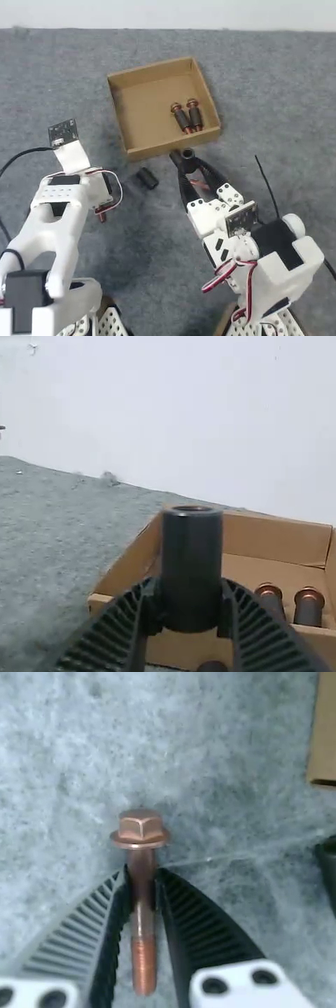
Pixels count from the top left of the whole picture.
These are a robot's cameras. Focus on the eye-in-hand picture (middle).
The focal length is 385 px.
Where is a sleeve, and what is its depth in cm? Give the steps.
Location: (191, 553)
Edge pixels: (160, 569), (221, 569)
Size in pixels = 221 − 160 = 61 px
Real size ≈ 1.8 cm
Distance = focal length × real size / size in pixels = 385 × 1.8 / 61 = 11.4 cm
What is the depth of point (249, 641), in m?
0.09
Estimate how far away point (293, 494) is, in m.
0.47
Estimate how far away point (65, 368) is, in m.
0.53
